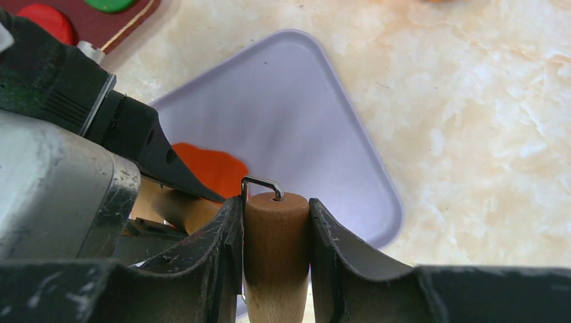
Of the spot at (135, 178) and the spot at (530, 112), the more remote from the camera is the spot at (530, 112).
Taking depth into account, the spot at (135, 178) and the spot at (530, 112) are 33.1 cm apart.
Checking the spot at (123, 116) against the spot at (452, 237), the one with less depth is the spot at (123, 116).
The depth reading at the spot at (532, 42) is 26.0 cm.
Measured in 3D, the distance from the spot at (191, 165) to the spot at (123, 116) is 17.8 cm.
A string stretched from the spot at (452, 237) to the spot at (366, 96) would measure 16.0 cm.
